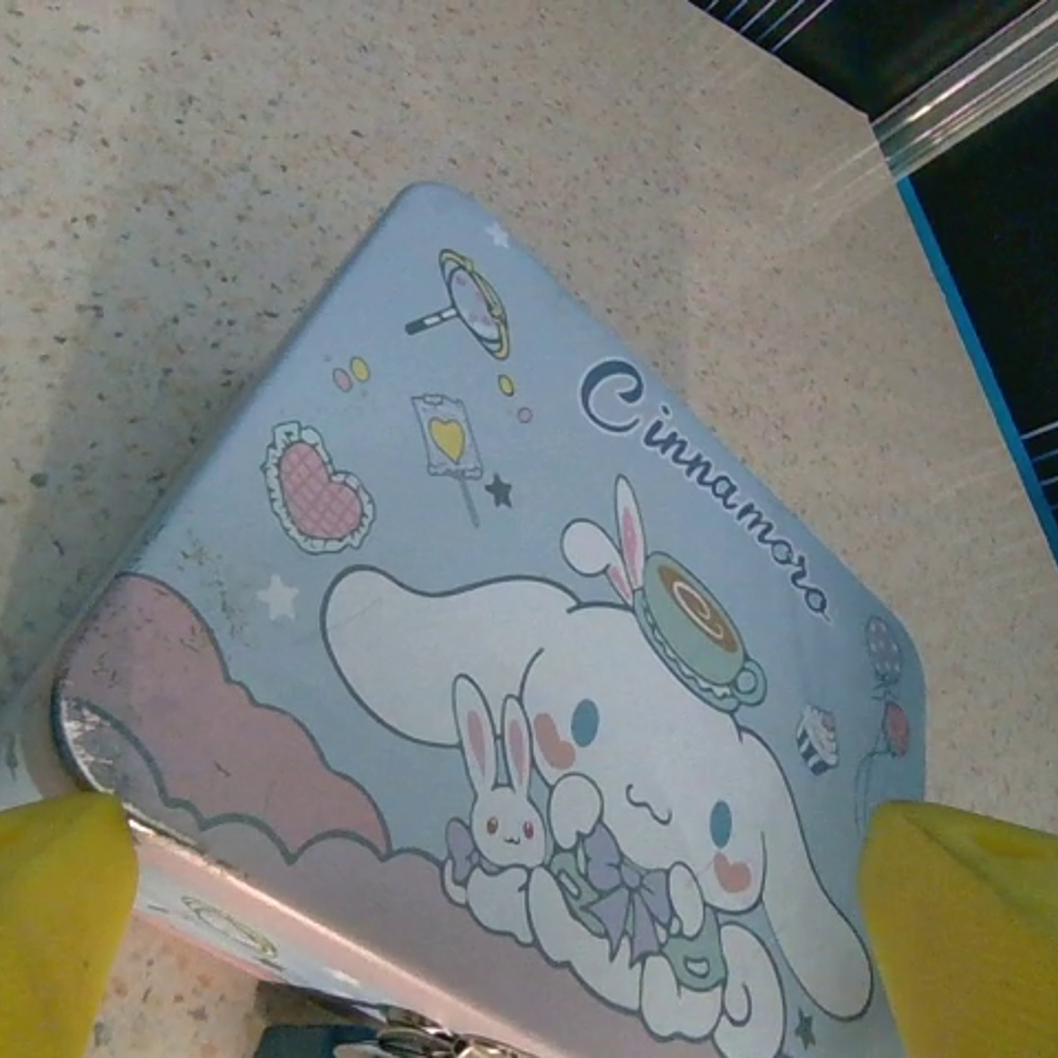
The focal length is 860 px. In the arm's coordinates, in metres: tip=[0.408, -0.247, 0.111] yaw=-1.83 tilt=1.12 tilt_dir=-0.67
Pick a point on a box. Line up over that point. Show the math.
Box: pixel (505, 552)
Spot straight below the gripper: (395, 860)
Offset right in the picture ≈ 0.017 m
Offset up in the picture ≈ 0.047 m
Picture right, in the arm's axes = (cos(yaw), sin(yaw)) = (cos(-1.83), sin(-1.83)) = (-0.256, -0.967)
Picture up, in the arm's axes = (-sin(yaw), cos(yaw)) = (0.967, -0.256)
Move = offset right * picture right + offset up * picture up = 0.017 * (-0.256, -0.967) + 0.047 * (0.967, -0.256) = (0.041, -0.028) m
Target = tip + move = (0.408, -0.247) + (0.041, -0.028) = (0.449, -0.275) m
Length of the move = sqrt(0.041^2 + (-0.028)^2) = 0.050 m
Lined up before moving (within 0.02 m)? 0.050 >= 0.02, so no
